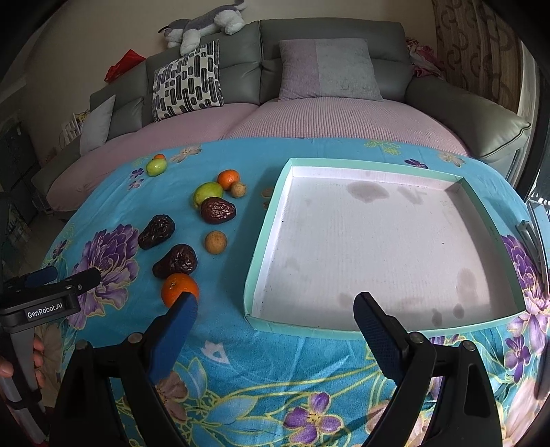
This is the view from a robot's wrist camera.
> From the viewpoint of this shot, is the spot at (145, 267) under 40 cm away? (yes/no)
yes
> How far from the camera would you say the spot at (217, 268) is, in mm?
217 mm
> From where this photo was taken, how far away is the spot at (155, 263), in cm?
21.0 cm
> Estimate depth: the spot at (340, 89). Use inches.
24.3 in
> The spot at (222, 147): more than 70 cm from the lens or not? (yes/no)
no
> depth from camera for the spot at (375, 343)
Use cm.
8.0 cm
